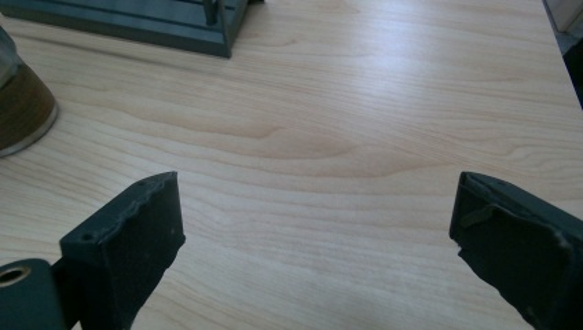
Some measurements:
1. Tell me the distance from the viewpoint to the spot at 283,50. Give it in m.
0.246 m
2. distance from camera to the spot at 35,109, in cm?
18.5 cm
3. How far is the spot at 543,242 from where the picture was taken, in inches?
2.4 in
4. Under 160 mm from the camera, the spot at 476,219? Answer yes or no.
yes
